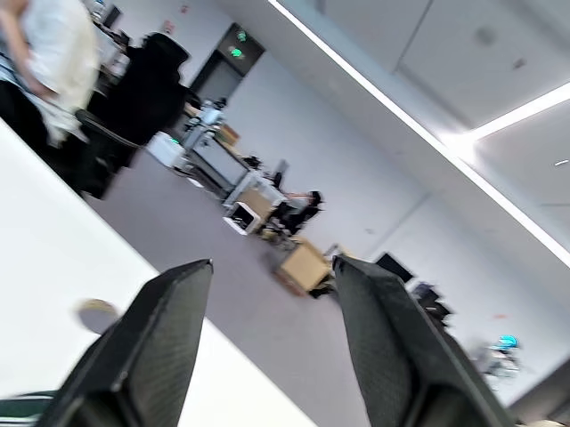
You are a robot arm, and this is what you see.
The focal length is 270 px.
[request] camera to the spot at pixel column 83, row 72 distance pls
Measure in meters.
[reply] 1.038
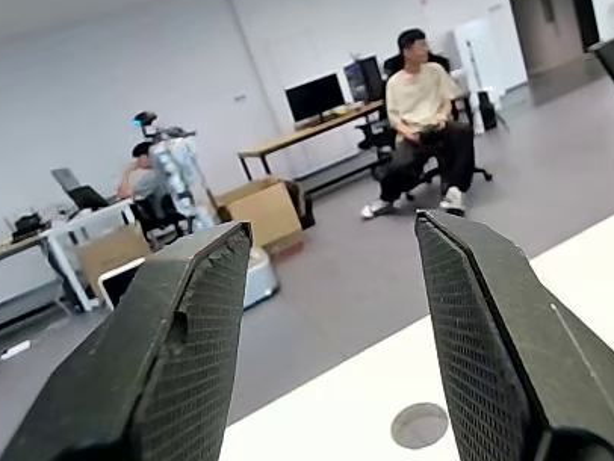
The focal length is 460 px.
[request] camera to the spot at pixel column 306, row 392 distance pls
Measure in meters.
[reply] 0.478
